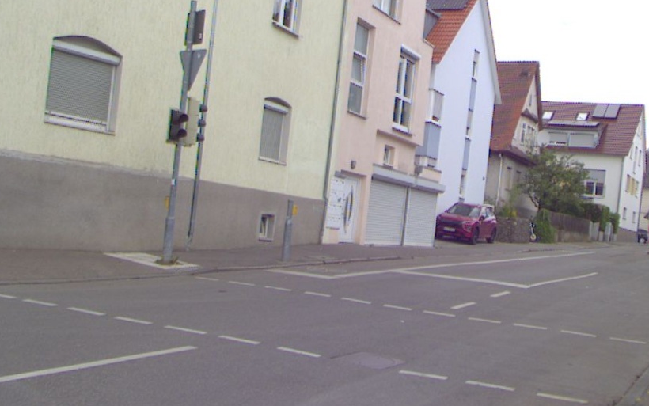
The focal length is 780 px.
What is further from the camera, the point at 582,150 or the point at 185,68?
the point at 582,150

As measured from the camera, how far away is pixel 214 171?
680 inches

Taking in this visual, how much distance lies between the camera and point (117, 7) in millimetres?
15024

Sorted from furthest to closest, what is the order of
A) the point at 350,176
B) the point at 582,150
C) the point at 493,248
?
the point at 582,150, the point at 493,248, the point at 350,176

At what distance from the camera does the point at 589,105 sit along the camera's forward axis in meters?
71.1

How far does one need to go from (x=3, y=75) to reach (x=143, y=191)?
330cm

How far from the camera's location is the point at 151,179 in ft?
51.6

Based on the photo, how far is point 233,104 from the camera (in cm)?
1766

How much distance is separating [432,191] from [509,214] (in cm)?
1646

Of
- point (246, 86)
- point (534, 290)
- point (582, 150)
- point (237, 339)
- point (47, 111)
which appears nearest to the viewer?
point (237, 339)

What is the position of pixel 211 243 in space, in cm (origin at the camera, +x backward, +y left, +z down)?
(-1735, 243, 85)

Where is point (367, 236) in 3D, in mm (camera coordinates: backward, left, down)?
(-24562, -1397, 1017)

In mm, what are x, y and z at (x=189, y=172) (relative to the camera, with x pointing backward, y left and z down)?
(-16432, 2739, -597)

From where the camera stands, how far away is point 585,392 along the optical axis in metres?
7.40

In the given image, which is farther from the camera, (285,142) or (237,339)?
(285,142)

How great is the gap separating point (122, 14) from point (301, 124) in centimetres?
613

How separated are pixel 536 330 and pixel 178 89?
346 inches

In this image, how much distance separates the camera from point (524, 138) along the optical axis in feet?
168

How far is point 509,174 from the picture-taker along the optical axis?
1949 inches

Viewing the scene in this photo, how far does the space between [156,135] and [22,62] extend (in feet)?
9.45

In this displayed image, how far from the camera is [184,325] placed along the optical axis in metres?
9.22

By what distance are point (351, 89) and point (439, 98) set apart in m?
13.0

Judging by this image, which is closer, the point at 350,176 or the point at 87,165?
the point at 87,165
